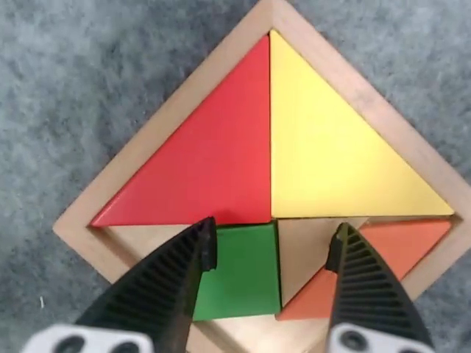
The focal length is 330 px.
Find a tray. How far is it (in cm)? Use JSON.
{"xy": [163, 129], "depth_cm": 12.6}
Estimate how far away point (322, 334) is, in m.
0.14
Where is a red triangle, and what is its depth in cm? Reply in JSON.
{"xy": [207, 162], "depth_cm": 12.7}
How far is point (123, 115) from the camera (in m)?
0.13
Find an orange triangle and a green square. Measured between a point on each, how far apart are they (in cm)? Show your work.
Orange triangle: at (405, 235), depth ≈ 12.7 cm
Green square: at (239, 268), depth ≈ 12.9 cm
Difference across the image ≈ 6.4 cm
Depth difference = 12.9 − 12.7 = 0.2 cm
Distance = √(difference across the image² + depth difference²) = √(6.4² + 0.2²) = 6.4 cm
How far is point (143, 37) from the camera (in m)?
0.13
